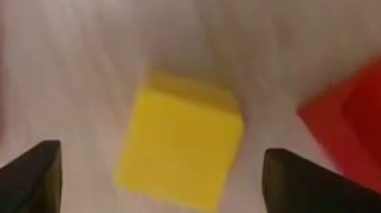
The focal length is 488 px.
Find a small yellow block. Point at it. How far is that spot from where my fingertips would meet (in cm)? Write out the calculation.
Where the fingertips would meet: pixel (176, 171), depth ≈ 11.0 cm
Small yellow block: pixel (180, 142), depth ≈ 13.1 cm
Forward = object depth − fingertip depth = 13.1 − 11.0 = 2.1 cm
Right of the fingertips ≈ 0.3 cm
Down from the fingertips ≈ -0.4 cm
Straight-line distance = √(forward² + right² + down²) = √(2.1² + 0.3² + (-0.4)²) = 2.2 cm
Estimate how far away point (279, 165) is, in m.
0.097
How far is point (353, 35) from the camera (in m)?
0.149
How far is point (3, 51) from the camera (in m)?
0.162
